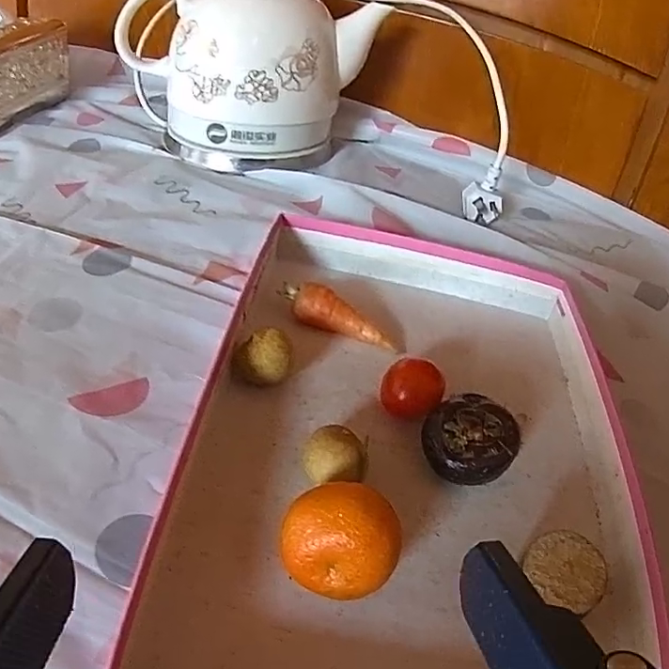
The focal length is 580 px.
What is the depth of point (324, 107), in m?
0.437
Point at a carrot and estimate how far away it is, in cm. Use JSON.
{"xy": [337, 315], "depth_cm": 29.1}
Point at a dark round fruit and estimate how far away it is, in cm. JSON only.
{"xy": [471, 438], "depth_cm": 22.6}
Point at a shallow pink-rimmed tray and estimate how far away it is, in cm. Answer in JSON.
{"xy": [175, 484], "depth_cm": 19.4}
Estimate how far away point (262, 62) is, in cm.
38.6
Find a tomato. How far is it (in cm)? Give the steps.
Position in the image: (411, 389)
Edges: (387, 412), (434, 364)
Size in pixels = √((434 − 387)² + (412 − 364)²) = 67 px
True size ≈ 3.0 cm
Distance from the camera = focal length × true size ÷ size in pixels = 580 × 3.0 ÷ 67 = 26.0 cm
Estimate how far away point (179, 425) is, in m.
0.249
